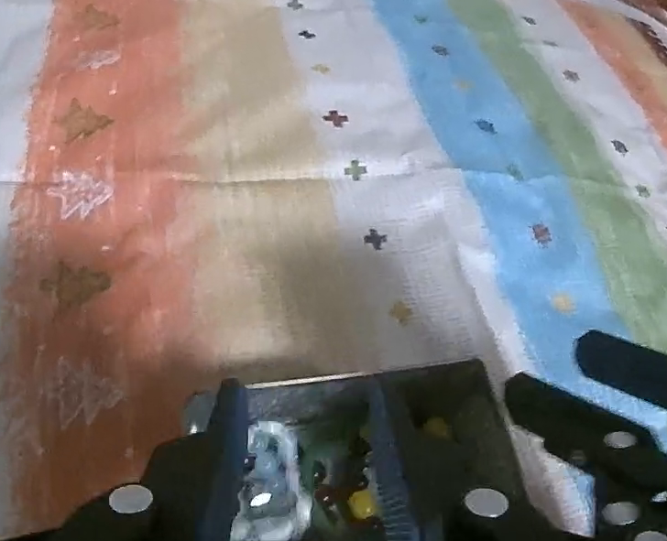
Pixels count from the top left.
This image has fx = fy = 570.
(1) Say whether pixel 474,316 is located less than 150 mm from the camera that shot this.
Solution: No
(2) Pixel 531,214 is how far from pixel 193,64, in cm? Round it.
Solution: 30 cm
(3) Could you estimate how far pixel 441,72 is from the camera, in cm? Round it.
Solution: 51 cm
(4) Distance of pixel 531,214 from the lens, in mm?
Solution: 426 mm
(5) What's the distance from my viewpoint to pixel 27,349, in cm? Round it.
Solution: 26 cm
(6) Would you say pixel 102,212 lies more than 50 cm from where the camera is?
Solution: No
